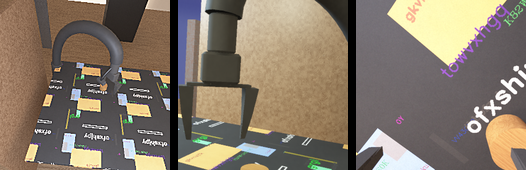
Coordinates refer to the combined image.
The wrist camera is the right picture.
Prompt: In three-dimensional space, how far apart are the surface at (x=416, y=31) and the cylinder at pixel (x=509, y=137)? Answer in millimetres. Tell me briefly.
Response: Best guess: 151mm.

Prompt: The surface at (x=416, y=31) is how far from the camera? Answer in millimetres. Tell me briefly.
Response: I'd say 171mm.

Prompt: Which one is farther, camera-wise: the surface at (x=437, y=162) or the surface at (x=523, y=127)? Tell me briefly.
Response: I'd go with the surface at (x=437, y=162).

